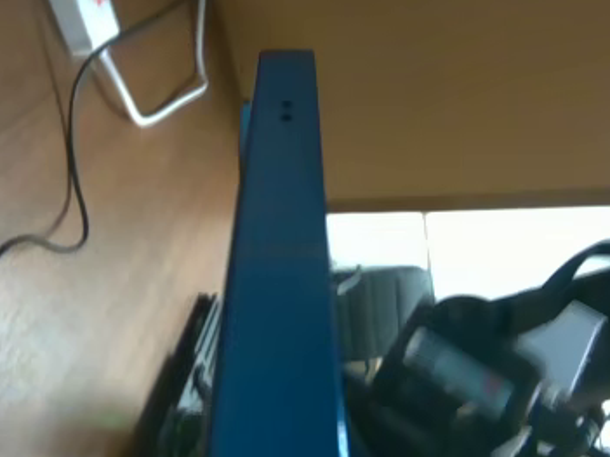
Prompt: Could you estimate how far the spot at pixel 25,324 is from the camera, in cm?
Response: 42.2 cm

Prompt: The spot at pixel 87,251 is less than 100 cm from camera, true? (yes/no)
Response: yes

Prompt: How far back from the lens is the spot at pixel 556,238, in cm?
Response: 301.0 cm

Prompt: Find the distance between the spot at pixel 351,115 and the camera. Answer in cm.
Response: 92.2 cm

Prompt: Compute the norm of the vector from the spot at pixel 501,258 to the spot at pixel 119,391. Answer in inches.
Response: 113.5 in

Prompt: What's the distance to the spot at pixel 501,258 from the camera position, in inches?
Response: 123.2 in

